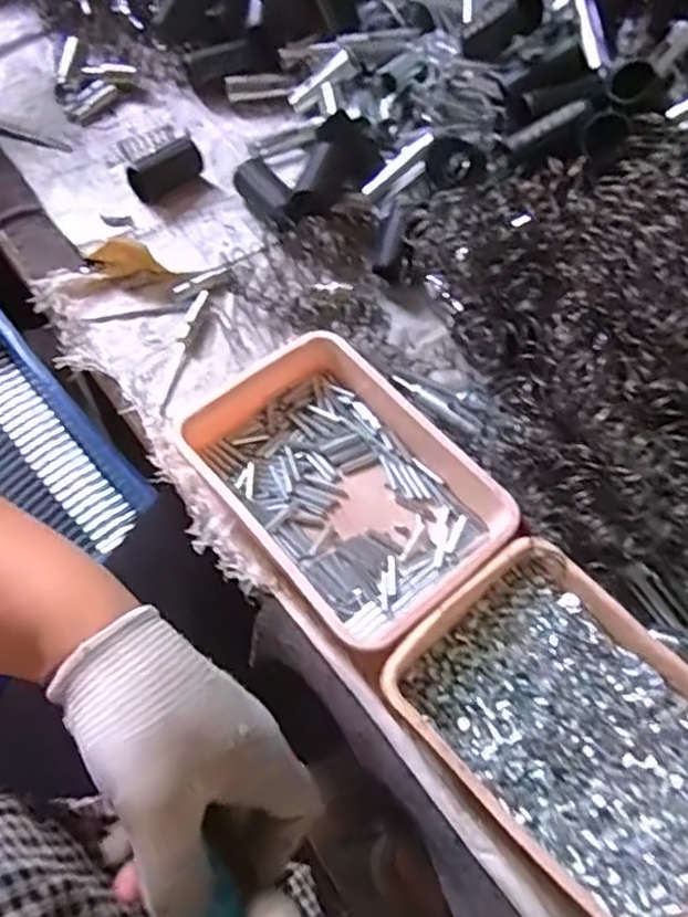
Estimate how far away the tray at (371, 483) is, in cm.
46.2
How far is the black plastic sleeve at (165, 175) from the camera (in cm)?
60.8
